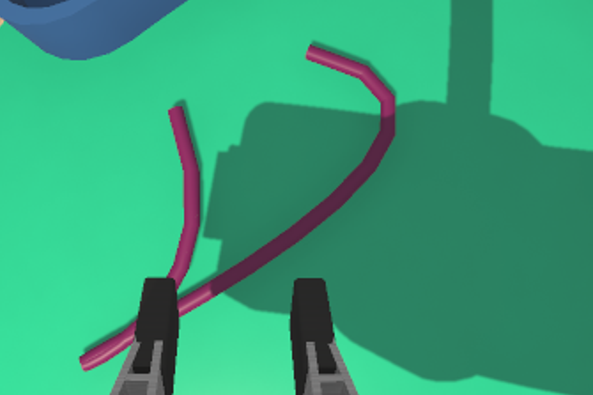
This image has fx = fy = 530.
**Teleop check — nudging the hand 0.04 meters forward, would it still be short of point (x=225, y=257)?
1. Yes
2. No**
1

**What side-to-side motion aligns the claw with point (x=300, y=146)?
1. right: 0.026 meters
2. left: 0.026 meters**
1

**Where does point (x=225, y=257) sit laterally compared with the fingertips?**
left: 0.004 meters

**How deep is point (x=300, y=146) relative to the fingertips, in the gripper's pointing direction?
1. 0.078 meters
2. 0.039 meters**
1

